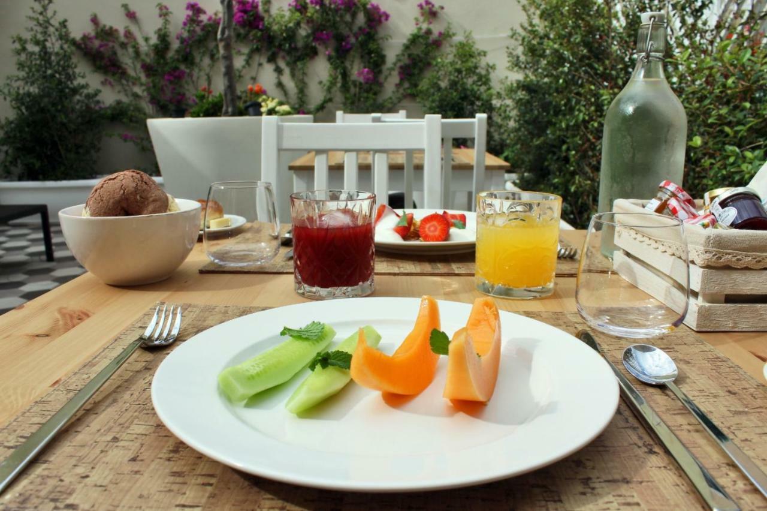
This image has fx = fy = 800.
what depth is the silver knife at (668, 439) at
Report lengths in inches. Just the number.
18.8
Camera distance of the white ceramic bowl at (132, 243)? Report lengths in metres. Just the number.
0.759
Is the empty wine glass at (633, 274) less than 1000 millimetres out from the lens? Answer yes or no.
yes
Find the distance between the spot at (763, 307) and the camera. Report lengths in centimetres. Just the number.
65.3
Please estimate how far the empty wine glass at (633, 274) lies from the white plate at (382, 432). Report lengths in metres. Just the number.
0.273
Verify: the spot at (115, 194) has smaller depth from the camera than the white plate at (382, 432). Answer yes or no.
no
